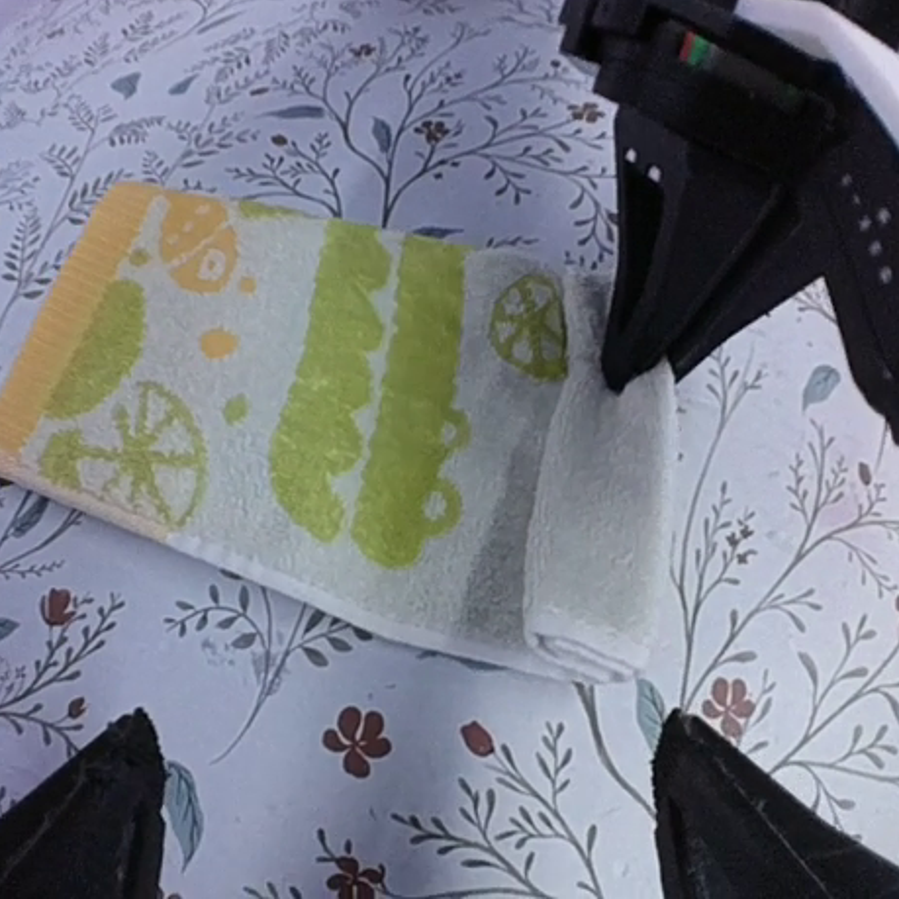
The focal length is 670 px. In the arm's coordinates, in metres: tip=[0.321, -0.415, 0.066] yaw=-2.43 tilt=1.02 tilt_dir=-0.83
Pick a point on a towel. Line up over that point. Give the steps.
Towel: at (298, 410)
Spot straight below the gripper: (421, 773)
Offset right in the image ≈ -0.034 m
Offset up in the image ≈ 0.097 m
Image right, in the arm's axes = (cos(yaw), sin(yaw)) = (cos(-2.43), sin(-2.43)) = (-0.757, -0.653)
Image up, in the arm's axes = (-sin(yaw), cos(yaw)) = (0.653, -0.757)
Move = offset right × image right + offset up × image up = -0.034 × (-0.757, -0.653) + 0.097 × (0.653, -0.757) = (0.089, -0.051) m
Goal = tip + move = (0.321, -0.415) + (0.089, -0.051) = (0.410, -0.466) m
Length of the move = √(0.089² + (-0.051)²) = 0.103 m
Lined up already (within 0.02 m)? 0.103 ≥ 0.02, so no
